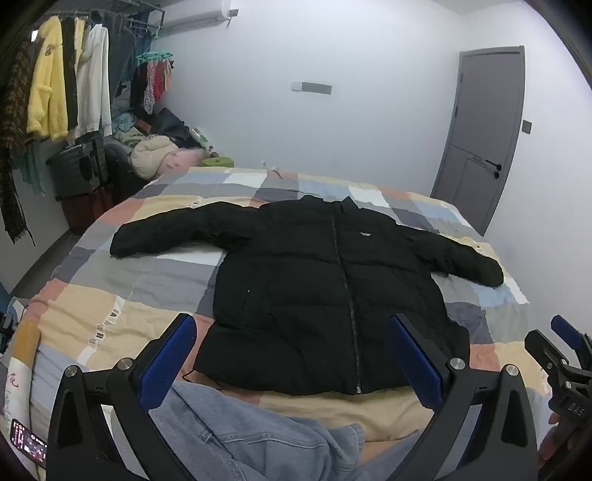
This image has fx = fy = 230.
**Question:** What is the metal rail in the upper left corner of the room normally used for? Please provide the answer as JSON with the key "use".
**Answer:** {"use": "hanging clothes"}

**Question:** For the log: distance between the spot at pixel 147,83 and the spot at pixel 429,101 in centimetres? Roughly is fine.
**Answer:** 247

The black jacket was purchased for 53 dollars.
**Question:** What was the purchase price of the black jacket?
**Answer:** 53 dollars

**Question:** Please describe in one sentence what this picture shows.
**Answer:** A black zip-up jacket lies spread out on a bed with a multicoloured checked cover in a white-walled room, with clothes hanging in the far left corner, a grey door on the right and robotic gripper parts in the foreground.

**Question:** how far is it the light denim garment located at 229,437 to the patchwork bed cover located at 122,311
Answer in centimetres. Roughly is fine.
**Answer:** 39

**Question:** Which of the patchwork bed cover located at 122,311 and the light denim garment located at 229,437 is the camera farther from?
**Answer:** patchwork bed cover

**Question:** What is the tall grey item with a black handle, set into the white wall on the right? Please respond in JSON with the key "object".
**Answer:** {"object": "door"}

